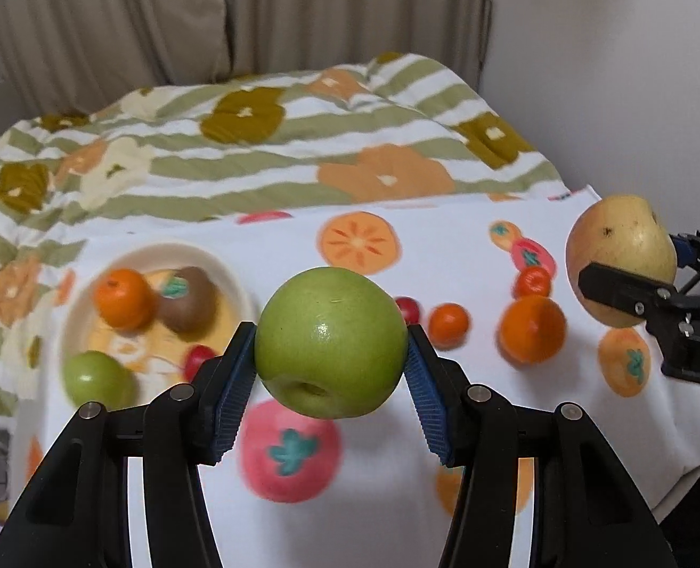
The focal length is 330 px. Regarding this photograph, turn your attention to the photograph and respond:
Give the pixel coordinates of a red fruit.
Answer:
(408, 308)

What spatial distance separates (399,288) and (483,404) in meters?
0.226

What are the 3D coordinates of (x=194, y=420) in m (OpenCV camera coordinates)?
(-0.037, 0.035, 0.069)

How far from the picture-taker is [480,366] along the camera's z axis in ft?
0.838

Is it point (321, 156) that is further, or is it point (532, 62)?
point (532, 62)

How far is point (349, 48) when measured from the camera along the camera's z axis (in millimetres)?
1035

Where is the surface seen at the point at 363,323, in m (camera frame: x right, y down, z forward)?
(0.004, 0.012, 0.097)

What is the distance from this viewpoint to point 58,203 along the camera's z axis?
597 millimetres

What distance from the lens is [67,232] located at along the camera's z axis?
1.898ft

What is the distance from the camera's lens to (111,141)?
713mm

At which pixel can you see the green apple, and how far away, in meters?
(331, 342), 0.090 meters

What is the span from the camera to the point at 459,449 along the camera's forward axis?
6.7 cm

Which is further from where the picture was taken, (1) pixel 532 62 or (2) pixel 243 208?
(1) pixel 532 62

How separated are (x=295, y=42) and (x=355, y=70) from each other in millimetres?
260

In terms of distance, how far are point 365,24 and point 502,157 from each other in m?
0.779

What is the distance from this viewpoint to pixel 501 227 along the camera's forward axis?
34.9 centimetres

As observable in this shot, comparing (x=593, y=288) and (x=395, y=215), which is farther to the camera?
(x=395, y=215)

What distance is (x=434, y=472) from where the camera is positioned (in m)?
0.206

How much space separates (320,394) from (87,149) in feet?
3.650

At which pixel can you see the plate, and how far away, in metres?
(233,283), 0.262 metres
